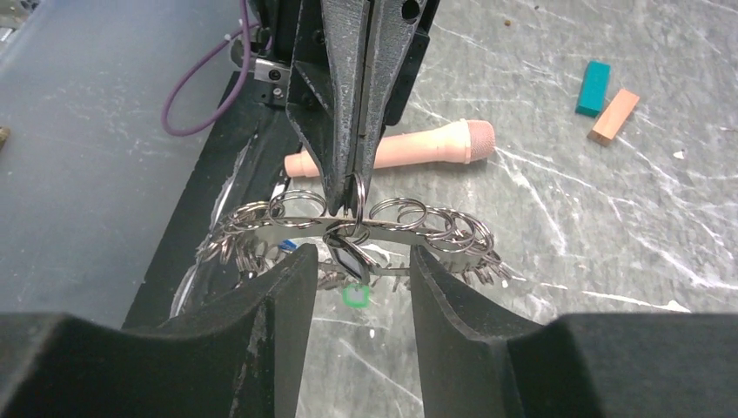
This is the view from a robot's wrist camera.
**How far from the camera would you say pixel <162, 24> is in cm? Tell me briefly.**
Approximately 56.3 centimeters.

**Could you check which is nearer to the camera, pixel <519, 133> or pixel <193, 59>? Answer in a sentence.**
Pixel <519, 133> is nearer.

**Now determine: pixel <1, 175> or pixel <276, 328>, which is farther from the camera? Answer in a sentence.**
Pixel <1, 175> is further.

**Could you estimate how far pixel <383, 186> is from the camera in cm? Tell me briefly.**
About 43.6 centimeters.

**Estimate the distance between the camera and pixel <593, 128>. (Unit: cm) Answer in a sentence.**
The depth is 43.3 centimeters.

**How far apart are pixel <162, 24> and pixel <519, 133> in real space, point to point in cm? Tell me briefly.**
About 54.0 centimeters apart.

